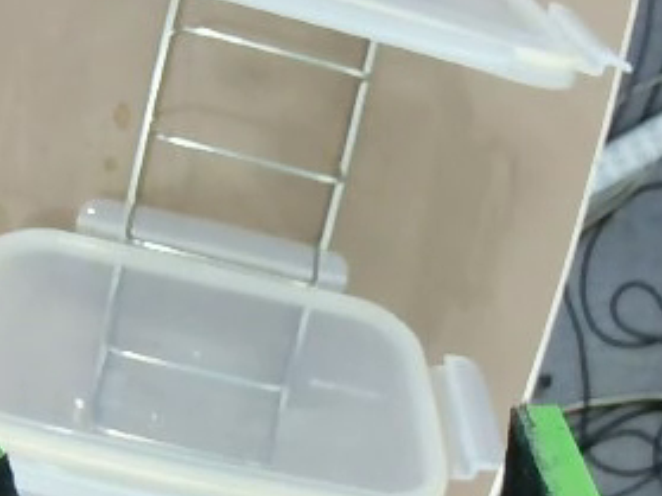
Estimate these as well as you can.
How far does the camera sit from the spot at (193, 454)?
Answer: ~0.260 m
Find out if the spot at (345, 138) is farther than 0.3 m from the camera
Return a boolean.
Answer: true
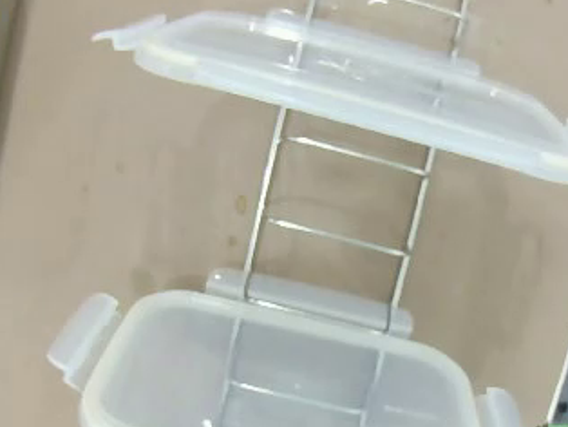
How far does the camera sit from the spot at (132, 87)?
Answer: ~0.393 m
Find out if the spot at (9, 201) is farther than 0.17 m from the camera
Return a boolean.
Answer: true
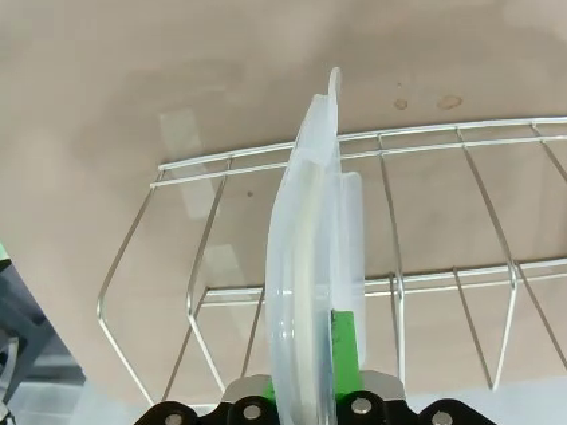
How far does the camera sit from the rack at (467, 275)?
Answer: ~0.267 m
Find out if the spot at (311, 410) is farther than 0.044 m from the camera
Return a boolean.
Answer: true
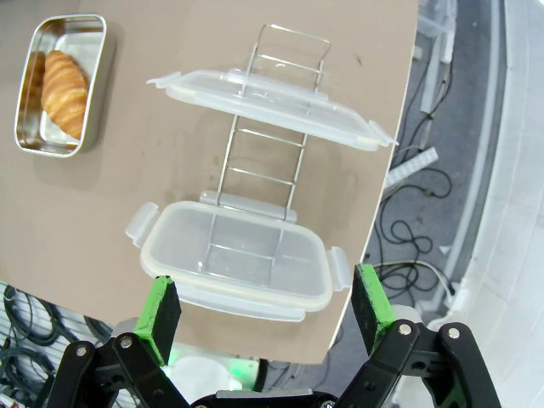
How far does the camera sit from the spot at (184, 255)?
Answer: ~0.280 m
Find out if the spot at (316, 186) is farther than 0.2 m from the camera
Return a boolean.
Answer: true
